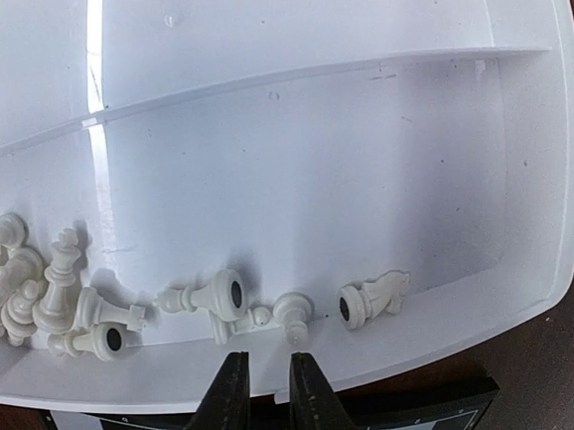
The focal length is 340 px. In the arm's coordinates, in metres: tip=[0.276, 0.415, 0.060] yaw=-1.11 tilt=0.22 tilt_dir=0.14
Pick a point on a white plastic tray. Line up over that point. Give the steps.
White plastic tray: pixel (315, 124)
Spot straight below the gripper: (262, 306)
Error right in the picture ~ 0.020 m
Error up in the picture ~ 0.070 m
Picture right, in the arm's axes = (cos(yaw), sin(yaw)) = (cos(-1.11), sin(-1.11)) = (0.445, -0.896)
Picture up, in the arm's axes = (-sin(yaw), cos(yaw)) = (0.896, 0.445)
Move = error right * picture right + error up * picture up = 0.020 * (0.445, -0.896) + 0.070 * (0.896, 0.445) = (0.072, 0.013) m
Goal = tip + move = (0.276, 0.415) + (0.072, 0.013) = (0.348, 0.428) m
Length of the move = sqrt(0.072**2 + 0.013**2) = 0.073 m
Already lined up (within 0.02 m)? 0.073 >= 0.02, so no
